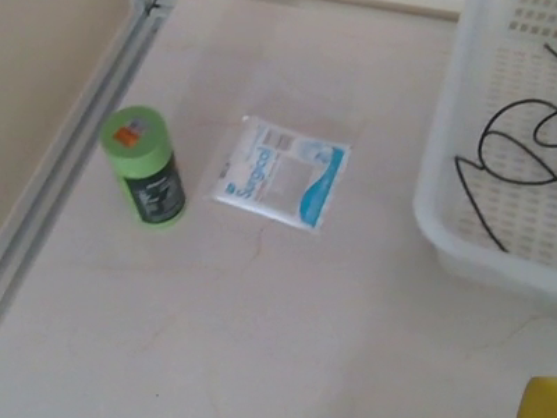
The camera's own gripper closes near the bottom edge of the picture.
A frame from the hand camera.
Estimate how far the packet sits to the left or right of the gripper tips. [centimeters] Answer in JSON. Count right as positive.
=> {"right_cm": 3.9}
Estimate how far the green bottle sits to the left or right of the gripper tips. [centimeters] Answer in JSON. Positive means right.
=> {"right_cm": -6.7}
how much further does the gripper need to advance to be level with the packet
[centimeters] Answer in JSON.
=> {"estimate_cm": 38.6}
